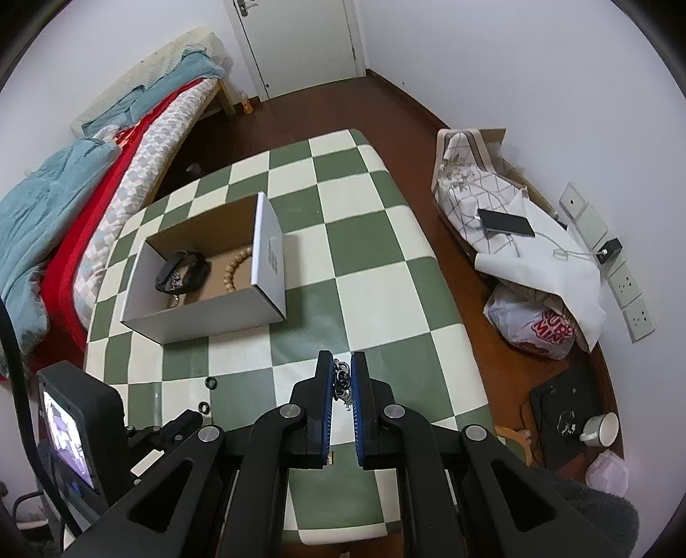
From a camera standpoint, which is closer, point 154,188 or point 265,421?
point 265,421

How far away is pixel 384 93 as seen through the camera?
146.7 centimetres

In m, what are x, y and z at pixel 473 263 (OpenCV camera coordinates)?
(0.379, -0.083, 0.695)

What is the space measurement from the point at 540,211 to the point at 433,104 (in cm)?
88.1

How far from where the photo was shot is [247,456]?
0.178 feet

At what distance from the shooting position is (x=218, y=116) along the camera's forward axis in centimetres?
177.0

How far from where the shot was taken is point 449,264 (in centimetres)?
76.1

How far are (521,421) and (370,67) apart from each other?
251.2 centimetres

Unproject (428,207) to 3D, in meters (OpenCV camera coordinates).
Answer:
(0.314, -0.306, 0.888)

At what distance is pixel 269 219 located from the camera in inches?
10.20

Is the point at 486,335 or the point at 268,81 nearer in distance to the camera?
the point at 486,335

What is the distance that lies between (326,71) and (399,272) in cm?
228.2

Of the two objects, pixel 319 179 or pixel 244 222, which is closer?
pixel 244 222

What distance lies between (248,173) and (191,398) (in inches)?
14.26

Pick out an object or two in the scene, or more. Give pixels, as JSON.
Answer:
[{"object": "cup", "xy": [600, 427]}, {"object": "silver chain", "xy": [342, 382]}]

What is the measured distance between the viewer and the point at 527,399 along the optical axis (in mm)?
526

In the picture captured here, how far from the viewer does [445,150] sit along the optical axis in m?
0.604

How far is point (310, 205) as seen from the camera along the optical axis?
33.4 centimetres
